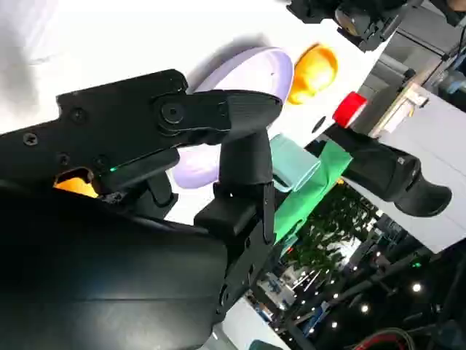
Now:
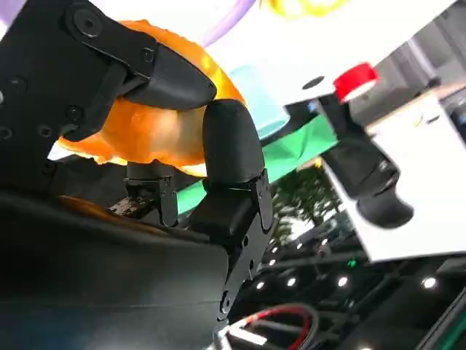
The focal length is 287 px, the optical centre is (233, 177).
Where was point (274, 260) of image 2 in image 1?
[336, 294]
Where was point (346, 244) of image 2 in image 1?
[401, 247]
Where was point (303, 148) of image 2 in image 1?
[327, 175]
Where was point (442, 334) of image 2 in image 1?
out of view
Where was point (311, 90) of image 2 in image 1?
[318, 131]
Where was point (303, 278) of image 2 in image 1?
[375, 301]
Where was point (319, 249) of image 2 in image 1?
[376, 263]
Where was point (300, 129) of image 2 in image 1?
hidden
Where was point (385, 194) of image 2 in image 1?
[415, 185]
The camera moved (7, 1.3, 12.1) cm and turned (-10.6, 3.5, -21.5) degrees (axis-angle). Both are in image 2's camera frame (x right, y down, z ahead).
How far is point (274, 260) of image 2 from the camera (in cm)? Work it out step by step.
In image 1: (336, 294)
Lens distortion: small
Corrected for the turn = (336, 294) rotated by (10.6, -3.5, 21.5) degrees = (275, 259)
Shift in x = 275 - 274 = 1 px, too small to triangulate
Estimated depth ≈ 524.9 cm
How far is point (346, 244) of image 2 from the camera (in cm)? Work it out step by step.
In image 1: (401, 247)
Lens distortion: small
Corrected for the turn = (401, 247) rotated by (10.6, -3.5, 21.5) degrees = (347, 241)
Shift in y = 241 - 244 = -3 px, too small to triangulate
Estimated depth ≈ 478.7 cm
